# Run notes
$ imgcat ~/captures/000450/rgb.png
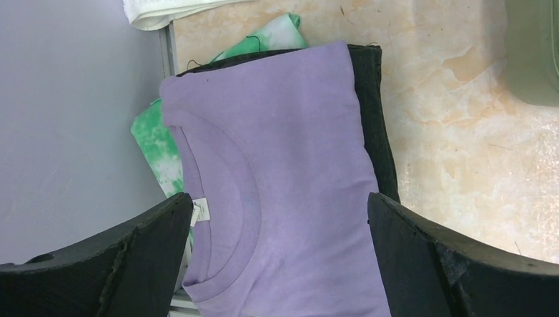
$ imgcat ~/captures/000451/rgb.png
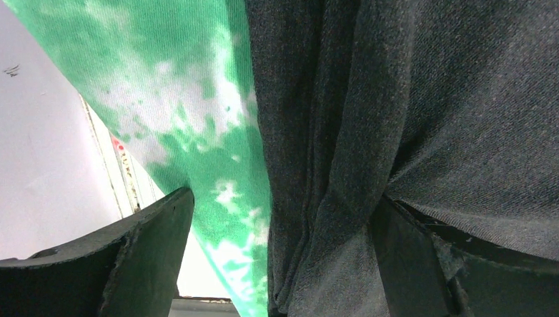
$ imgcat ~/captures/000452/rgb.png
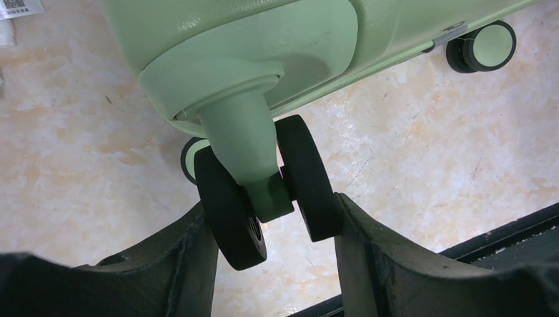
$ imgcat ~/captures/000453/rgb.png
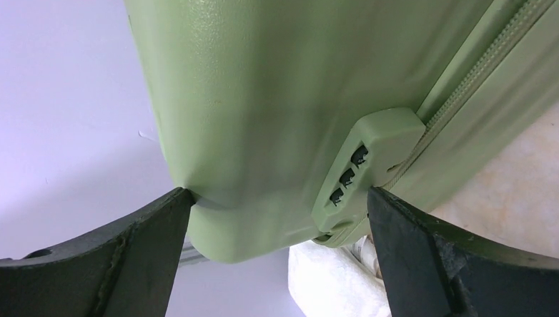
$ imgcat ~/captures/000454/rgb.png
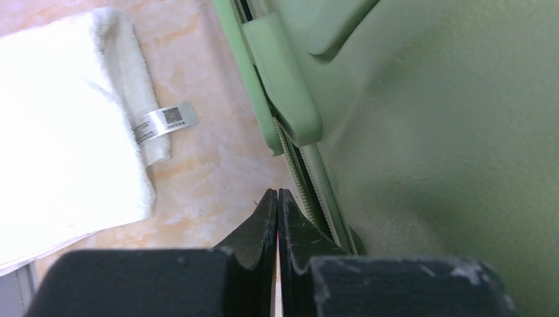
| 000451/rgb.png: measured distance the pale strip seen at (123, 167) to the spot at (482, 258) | 25 cm |
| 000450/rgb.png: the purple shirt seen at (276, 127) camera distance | 29 cm |
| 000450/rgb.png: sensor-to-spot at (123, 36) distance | 38 cm |
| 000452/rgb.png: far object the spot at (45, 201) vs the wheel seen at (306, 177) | the spot at (45, 201) |
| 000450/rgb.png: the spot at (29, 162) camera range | 28 cm |
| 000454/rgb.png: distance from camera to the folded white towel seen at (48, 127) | 26 cm |
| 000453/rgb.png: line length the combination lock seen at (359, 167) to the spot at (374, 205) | 2 cm |
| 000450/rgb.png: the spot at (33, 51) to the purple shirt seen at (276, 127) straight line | 24 cm |
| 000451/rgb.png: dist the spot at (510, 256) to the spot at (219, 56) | 10 cm |
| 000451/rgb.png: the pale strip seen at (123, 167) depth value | 25 cm |
